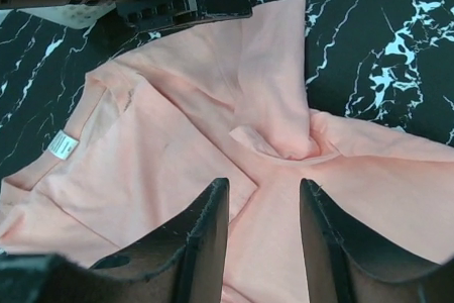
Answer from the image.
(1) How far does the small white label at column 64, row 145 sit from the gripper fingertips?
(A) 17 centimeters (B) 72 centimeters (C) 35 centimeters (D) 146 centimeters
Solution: C
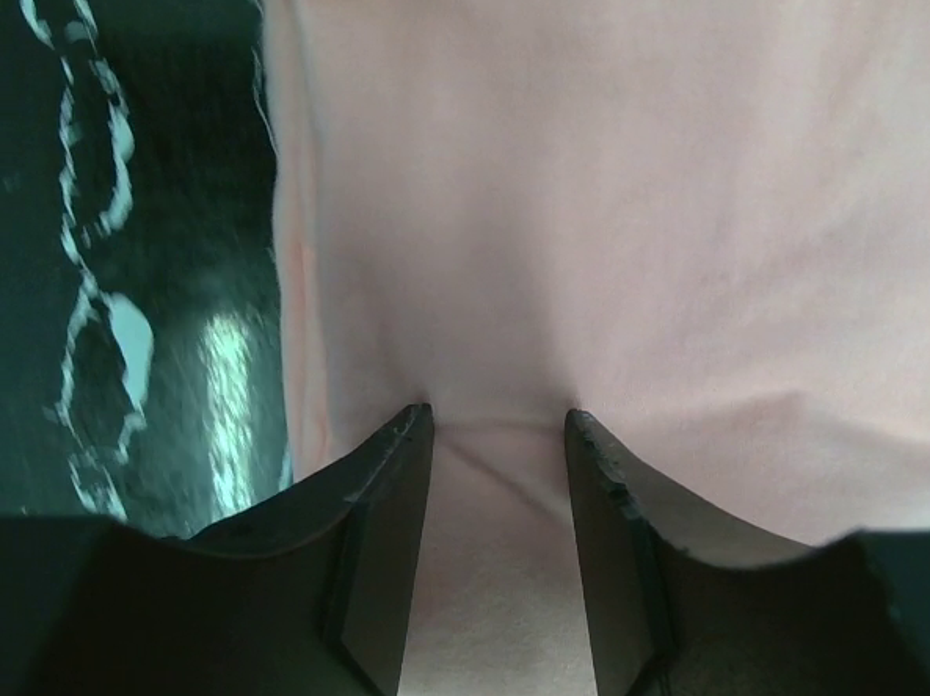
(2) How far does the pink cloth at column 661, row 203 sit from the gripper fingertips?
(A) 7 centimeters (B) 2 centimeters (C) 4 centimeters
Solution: A
